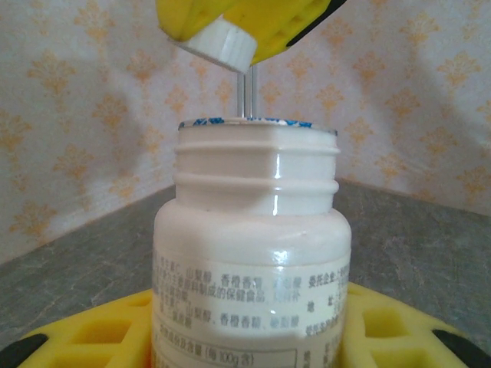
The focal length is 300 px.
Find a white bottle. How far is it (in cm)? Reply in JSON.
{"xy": [253, 253], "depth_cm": 5.2}
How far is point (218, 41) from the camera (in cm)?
12.4
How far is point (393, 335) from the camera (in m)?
0.067
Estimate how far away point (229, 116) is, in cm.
71.8
